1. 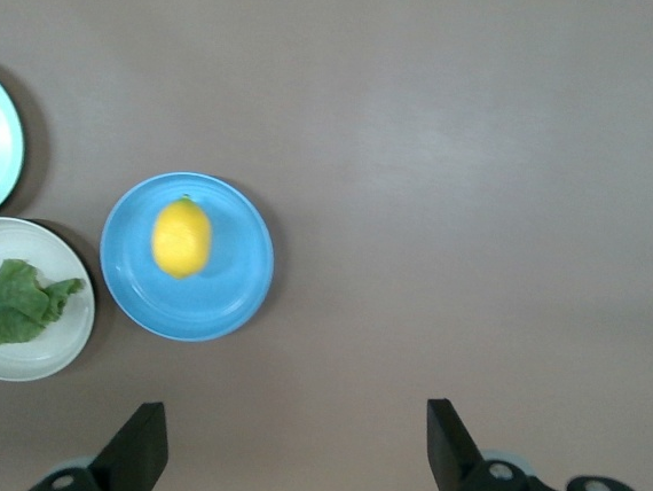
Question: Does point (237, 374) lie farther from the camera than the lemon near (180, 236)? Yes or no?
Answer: yes

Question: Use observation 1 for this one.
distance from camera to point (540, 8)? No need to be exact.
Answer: 50cm

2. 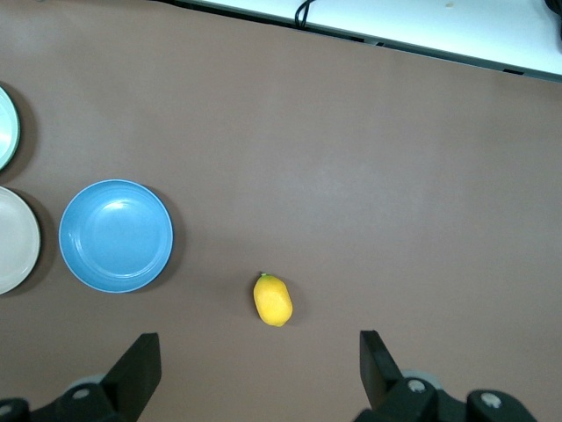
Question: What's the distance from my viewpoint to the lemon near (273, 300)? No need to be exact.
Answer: 56cm

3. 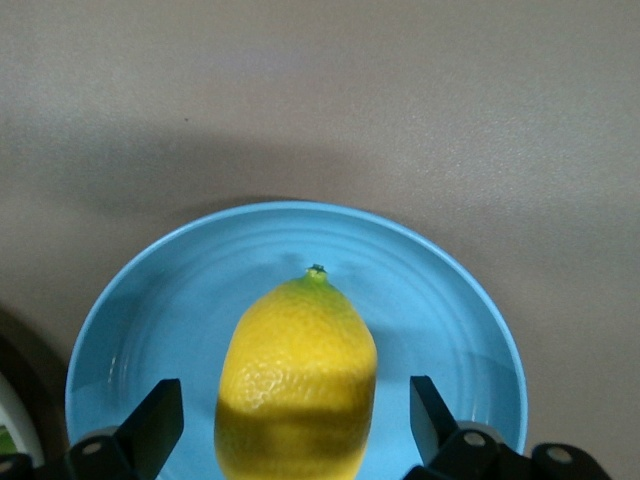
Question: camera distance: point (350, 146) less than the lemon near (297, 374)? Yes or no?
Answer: no

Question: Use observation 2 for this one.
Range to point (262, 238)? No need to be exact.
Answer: 62cm

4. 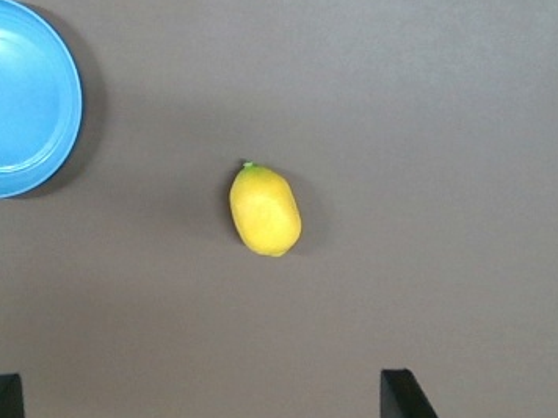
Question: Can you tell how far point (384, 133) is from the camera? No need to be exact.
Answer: 59cm

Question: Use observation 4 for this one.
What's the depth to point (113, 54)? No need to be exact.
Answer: 57cm

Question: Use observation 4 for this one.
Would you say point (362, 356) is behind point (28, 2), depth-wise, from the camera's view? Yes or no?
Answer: yes

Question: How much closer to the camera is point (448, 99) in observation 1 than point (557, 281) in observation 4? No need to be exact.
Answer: 11cm

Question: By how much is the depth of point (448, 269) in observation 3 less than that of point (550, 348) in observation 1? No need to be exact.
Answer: 40cm

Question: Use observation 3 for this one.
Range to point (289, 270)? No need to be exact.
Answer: 17cm

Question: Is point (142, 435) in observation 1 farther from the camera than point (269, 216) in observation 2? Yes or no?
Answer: no

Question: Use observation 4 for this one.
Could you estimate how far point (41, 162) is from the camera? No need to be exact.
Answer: 58cm

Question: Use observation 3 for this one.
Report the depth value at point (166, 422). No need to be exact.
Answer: 13cm

